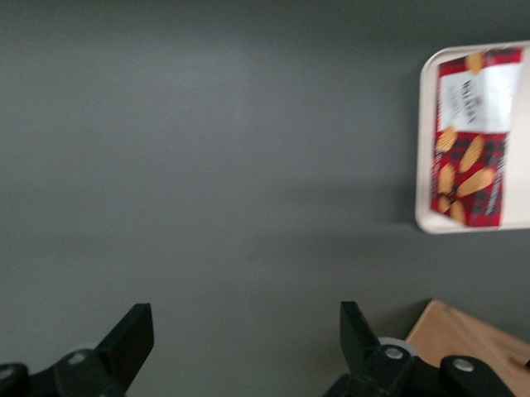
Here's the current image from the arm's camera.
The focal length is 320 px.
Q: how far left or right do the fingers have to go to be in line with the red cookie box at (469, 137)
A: That's 0.268 meters to the right.
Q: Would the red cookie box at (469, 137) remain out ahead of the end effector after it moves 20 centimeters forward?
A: yes
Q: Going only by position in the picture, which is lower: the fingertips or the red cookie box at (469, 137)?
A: In the picture, the fingertips appear lower than the red cookie box at (469, 137).
